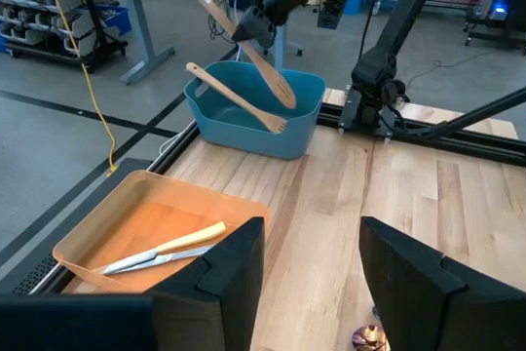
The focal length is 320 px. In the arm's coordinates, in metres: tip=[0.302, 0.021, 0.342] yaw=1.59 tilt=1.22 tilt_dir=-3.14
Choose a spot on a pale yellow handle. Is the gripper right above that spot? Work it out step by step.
Pale yellow handle: at (207, 233)
Spot straight below the gripper: below the image
Error right in the image ~ -0.120 m
Error up in the image ~ 0.260 m
Image right, in the arm's axes = (cos(yaw), sin(yaw)) = (cos(1.59), sin(1.59)) = (-0.019, 1.000)
Image up, in the arm's axes = (-sin(yaw), cos(yaw)) = (-1.000, -0.019)
Move = error right * image right + error up * image up = -0.120 * (-0.019, 1.000) + 0.260 * (-1.000, -0.019) = (-0.258, -0.125) m
Goal = tip + move = (0.302, 0.021) + (-0.258, -0.125) = (0.044, -0.104) m
Distance to move = sqrt((-0.258)**2 + (-0.125)**2) = 0.287 m
Lined up (within 0.02 m)? 0.287 >= 0.02, so no
